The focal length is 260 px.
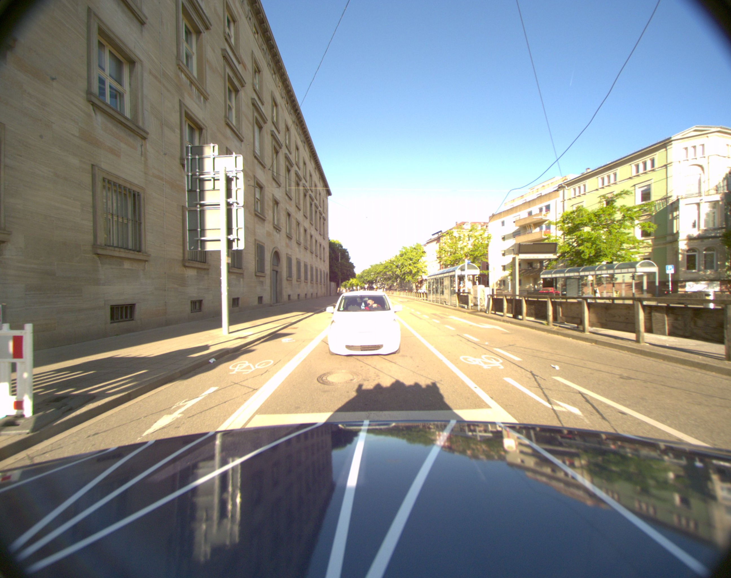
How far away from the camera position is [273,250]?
798 inches

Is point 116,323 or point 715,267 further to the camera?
point 715,267

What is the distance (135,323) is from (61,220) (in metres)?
3.37

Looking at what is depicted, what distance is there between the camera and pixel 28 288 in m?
5.62

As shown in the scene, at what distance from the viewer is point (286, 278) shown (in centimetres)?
2333

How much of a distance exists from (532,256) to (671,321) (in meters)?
6.04

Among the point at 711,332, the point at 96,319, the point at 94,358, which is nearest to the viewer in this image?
the point at 711,332

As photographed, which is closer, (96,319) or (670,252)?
(96,319)

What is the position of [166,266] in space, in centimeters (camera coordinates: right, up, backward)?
(-742, 94, -952)

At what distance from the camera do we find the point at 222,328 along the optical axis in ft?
33.3

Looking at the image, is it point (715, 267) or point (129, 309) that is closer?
point (129, 309)

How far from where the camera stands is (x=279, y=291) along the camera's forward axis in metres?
22.2

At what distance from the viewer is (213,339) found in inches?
323

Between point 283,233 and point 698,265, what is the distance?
38.7 metres

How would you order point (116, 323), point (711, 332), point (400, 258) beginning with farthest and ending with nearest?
point (400, 258)
point (116, 323)
point (711, 332)

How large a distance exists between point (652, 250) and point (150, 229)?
4213 cm

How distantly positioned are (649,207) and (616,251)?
5056 mm

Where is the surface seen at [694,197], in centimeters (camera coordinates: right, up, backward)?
(3071, 882, -2406)

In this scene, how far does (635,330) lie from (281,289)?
21364 millimetres

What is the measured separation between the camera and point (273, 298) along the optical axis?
2081cm

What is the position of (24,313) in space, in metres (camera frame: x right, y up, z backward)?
(-7.43, -0.47, -5.57)

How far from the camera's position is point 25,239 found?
221 inches

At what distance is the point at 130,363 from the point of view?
5500 mm
